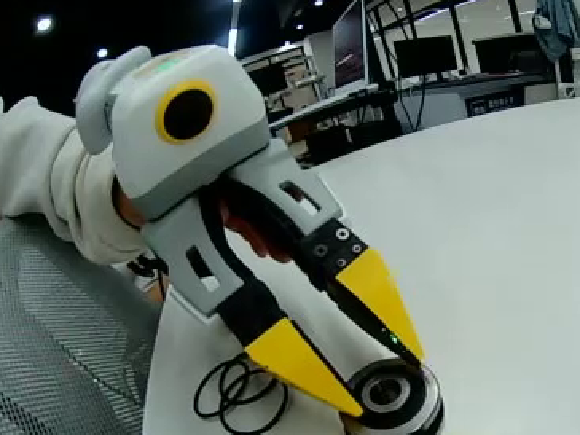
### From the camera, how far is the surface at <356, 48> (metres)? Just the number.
0.753

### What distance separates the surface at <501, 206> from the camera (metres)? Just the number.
0.247

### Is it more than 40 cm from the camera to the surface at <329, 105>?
Yes

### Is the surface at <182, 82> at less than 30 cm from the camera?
Yes

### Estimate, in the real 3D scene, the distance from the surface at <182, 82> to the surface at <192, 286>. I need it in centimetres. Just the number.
8.6

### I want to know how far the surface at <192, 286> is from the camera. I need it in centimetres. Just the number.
14.0

